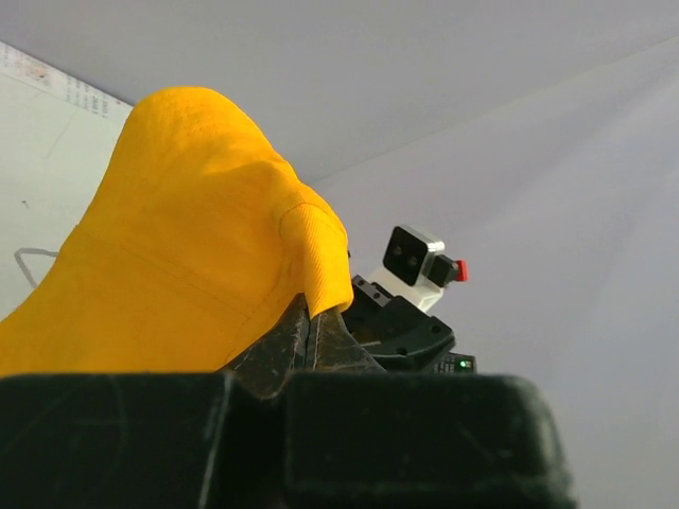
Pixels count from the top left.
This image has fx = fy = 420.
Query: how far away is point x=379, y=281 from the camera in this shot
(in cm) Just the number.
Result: 35.9
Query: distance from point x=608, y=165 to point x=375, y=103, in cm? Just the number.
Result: 45.1
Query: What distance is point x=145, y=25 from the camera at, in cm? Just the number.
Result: 54.8
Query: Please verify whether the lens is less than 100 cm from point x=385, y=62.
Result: Yes
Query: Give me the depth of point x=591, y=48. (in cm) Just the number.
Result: 74.6
